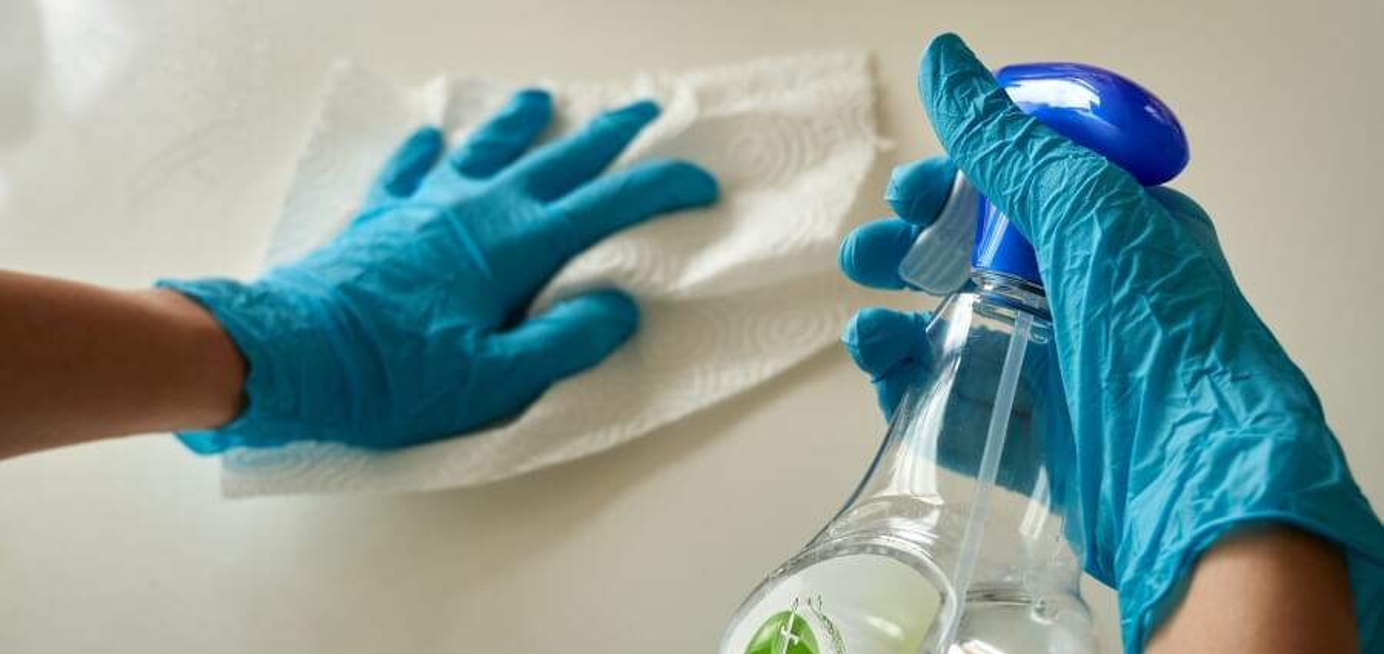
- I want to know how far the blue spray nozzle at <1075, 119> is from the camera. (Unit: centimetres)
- 43.8 centimetres.
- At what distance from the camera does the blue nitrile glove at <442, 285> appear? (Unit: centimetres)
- 62.2 centimetres.
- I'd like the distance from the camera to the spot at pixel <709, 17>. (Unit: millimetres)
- 710 millimetres.
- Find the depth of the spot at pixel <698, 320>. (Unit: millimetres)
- 627 millimetres.
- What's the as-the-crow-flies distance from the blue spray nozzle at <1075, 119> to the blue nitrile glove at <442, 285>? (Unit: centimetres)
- 26.7 centimetres.
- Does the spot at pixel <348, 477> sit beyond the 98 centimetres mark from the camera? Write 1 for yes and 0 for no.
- 0
